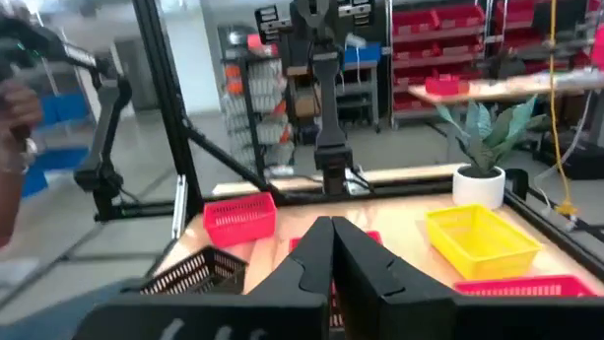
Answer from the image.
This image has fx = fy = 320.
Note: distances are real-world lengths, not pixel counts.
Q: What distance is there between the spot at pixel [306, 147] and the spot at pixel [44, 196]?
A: 3.15 meters.
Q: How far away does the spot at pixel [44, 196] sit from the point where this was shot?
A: 3.67 meters.
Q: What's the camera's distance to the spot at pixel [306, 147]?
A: 3.90 meters.
